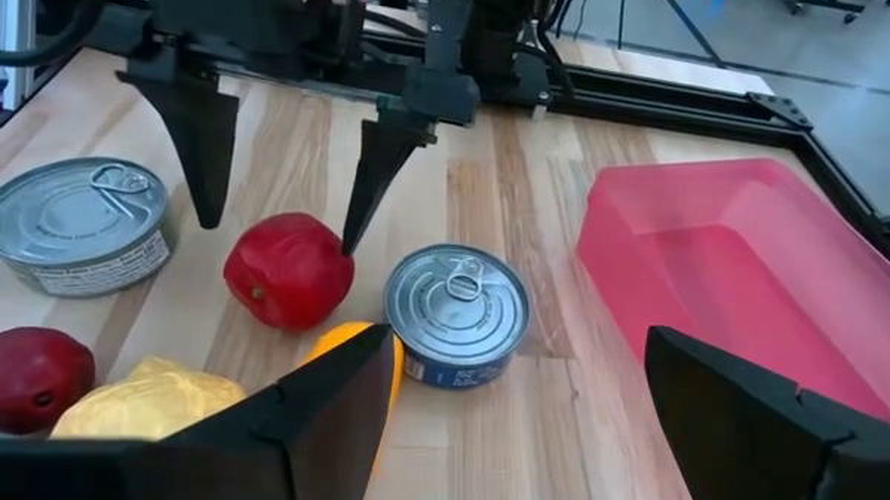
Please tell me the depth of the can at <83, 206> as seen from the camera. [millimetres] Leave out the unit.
274
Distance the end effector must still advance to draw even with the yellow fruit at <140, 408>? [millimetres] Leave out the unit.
54
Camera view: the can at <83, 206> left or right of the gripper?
left
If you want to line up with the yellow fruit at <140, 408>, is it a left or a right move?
left
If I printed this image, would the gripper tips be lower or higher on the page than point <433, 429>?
higher
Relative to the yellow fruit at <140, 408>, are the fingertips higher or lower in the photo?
higher
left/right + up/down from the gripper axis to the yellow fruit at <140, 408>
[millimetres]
left: 137 and down: 60
